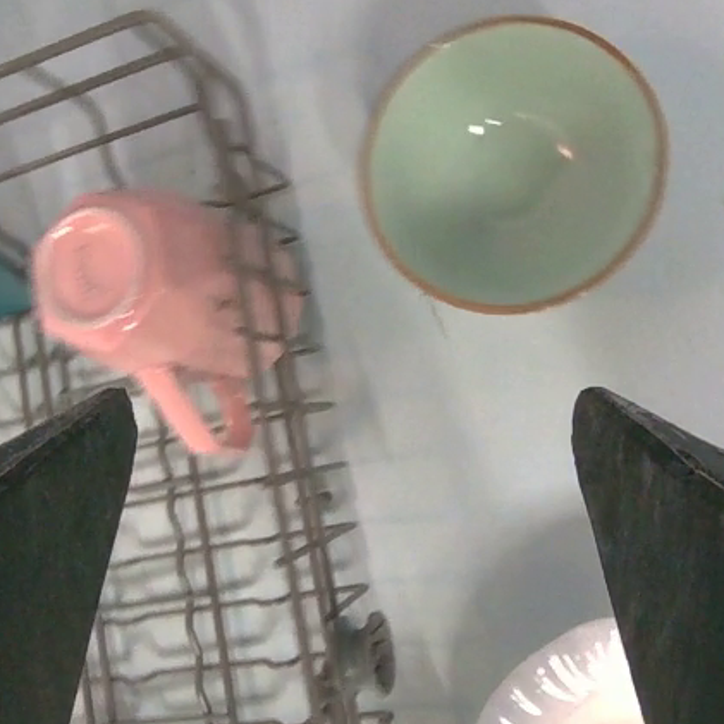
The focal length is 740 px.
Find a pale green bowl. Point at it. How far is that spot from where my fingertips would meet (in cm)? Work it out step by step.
Where the fingertips would meet: at (350, 407), depth ≈ 14.9 cm
Pale green bowl: at (513, 162), depth ≈ 33.9 cm
Ahead = object depth − fingertip depth = 33.9 − 14.9 = 19.0 cm
Right of the fingertips ≈ 7.4 cm
Down from the fingertips ≈ -8.9 cm
Distance = √(ahead² + right² + down²) = √(19.0² + 7.4² + (-8.9)²) = 22.2 cm
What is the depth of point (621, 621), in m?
0.122
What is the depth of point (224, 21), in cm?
41.0
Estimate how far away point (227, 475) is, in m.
0.380
